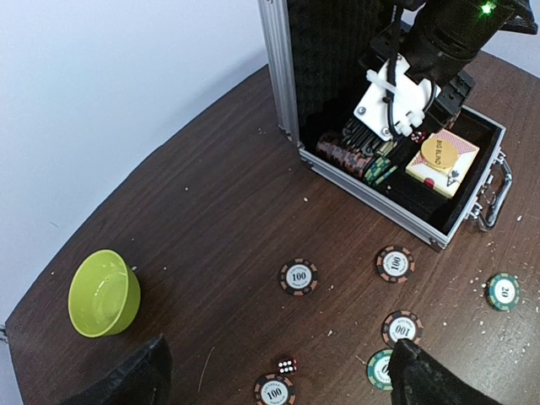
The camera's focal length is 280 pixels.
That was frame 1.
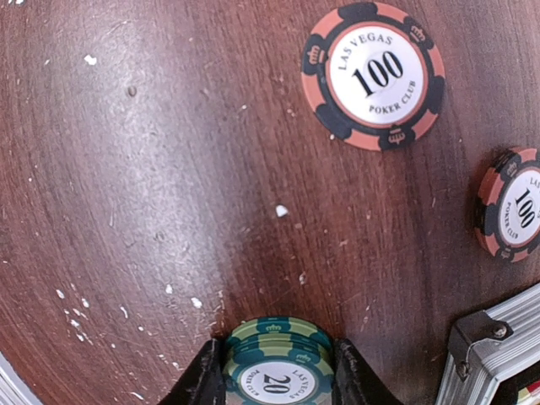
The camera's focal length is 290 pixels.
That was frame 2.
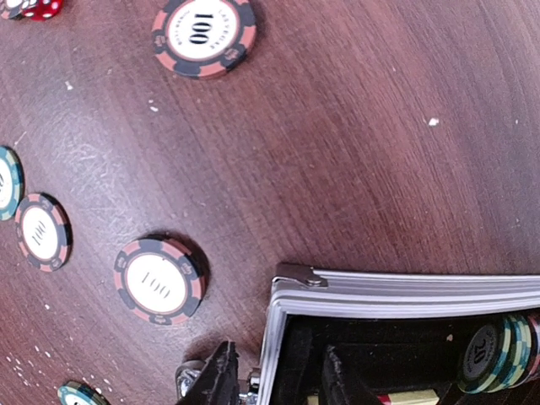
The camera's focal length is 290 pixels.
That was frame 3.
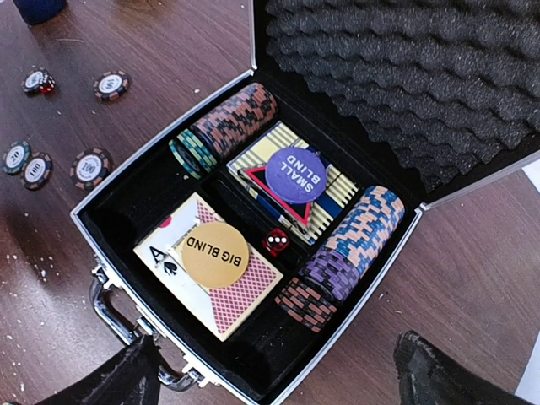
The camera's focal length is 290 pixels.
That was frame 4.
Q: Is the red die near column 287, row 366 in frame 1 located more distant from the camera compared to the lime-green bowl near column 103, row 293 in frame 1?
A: no
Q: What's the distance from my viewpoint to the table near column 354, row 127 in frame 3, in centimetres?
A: ~10.4 cm
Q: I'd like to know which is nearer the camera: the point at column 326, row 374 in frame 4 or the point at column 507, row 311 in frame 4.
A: the point at column 326, row 374 in frame 4
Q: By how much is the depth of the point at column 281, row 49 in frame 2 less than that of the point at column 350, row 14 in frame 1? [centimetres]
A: 18.6 cm
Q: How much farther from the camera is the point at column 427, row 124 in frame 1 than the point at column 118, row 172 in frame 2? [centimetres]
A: 16.2 cm
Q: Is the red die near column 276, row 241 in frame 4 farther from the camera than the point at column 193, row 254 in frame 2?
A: yes
